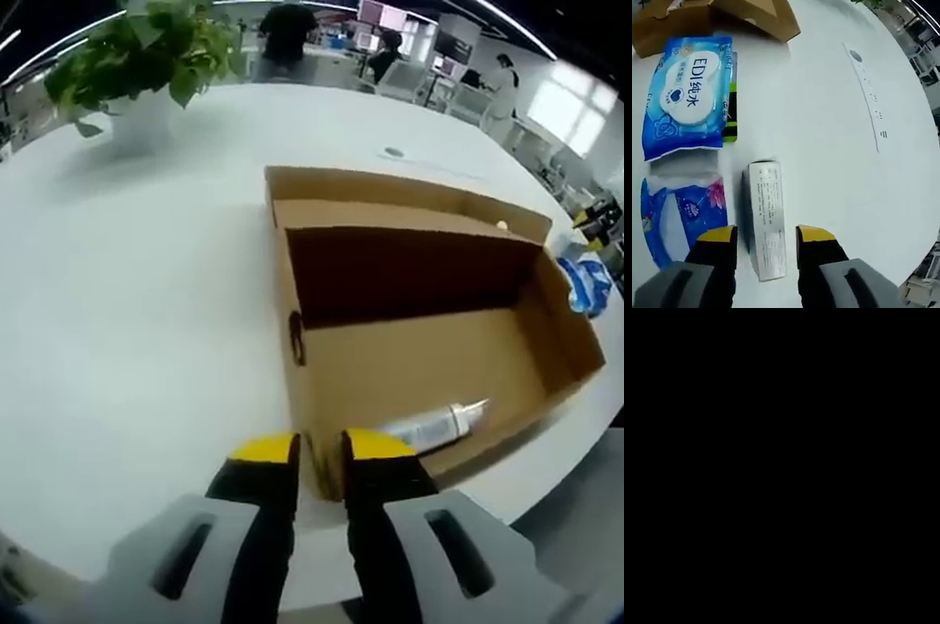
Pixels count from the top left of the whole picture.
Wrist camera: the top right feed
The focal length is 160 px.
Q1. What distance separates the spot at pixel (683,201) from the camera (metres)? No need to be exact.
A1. 0.11

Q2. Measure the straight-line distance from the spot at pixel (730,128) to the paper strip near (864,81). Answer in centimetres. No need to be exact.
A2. 31

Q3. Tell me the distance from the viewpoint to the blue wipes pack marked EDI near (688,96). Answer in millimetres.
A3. 143

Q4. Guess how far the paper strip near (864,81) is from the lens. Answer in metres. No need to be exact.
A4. 0.30

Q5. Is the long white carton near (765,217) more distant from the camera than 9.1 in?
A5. no

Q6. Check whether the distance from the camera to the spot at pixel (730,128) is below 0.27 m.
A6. yes

